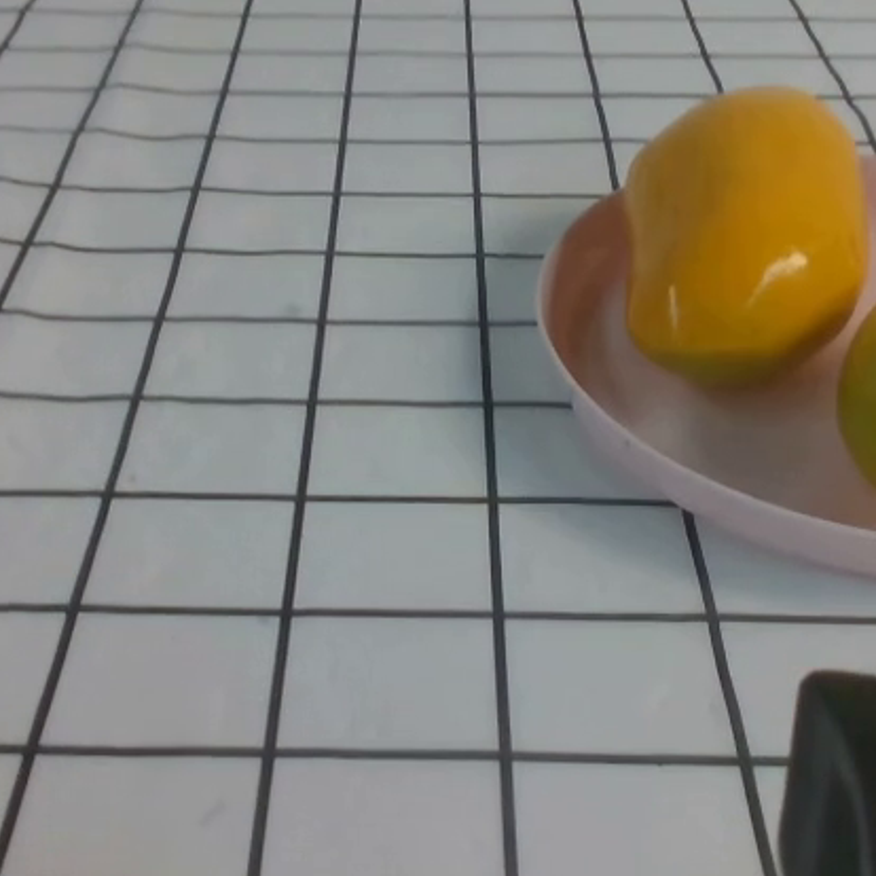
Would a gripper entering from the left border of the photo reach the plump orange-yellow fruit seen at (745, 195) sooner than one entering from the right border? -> no
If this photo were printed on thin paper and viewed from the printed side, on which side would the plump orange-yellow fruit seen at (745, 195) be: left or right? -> right
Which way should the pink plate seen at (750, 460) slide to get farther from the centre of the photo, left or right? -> right
